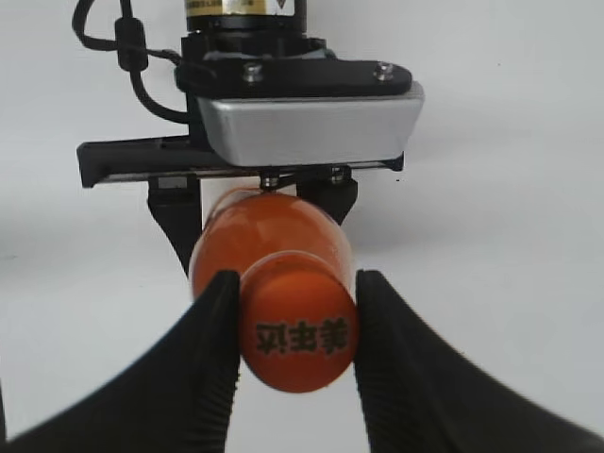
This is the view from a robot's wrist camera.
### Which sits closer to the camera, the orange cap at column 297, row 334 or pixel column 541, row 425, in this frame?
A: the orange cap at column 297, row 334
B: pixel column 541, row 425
B

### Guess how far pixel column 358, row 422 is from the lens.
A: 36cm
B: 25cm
A

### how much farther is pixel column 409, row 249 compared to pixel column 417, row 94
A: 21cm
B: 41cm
A

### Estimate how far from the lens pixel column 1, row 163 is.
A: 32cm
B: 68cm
A

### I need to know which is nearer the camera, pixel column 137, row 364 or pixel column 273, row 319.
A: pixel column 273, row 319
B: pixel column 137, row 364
B

